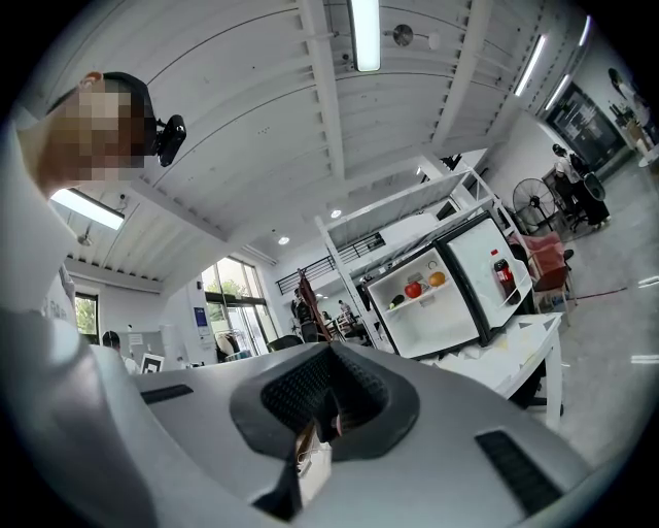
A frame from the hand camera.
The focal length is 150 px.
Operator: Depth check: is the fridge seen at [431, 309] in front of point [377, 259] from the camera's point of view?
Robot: Yes
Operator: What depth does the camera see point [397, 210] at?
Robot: 1.62 metres
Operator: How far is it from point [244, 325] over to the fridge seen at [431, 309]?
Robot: 5.34 metres
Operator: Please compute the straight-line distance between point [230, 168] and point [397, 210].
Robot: 1.89 metres
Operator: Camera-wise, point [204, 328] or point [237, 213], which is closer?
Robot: Point [237, 213]
